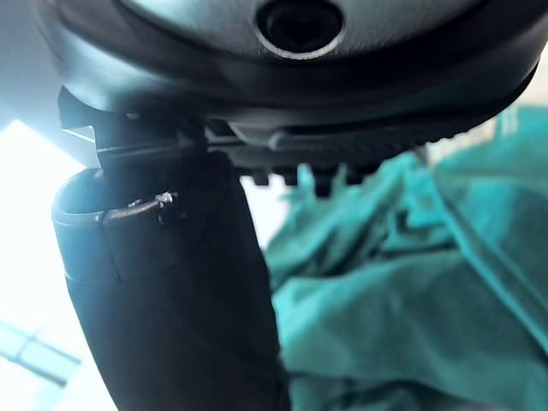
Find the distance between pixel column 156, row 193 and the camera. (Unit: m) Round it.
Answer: 0.06m
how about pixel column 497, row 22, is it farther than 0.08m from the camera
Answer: no
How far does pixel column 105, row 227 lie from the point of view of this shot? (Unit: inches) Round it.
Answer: 2in
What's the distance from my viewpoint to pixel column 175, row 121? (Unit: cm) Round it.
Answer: 6cm
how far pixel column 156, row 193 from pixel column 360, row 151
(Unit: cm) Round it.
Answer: 5cm
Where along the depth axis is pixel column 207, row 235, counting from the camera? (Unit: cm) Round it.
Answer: 6cm
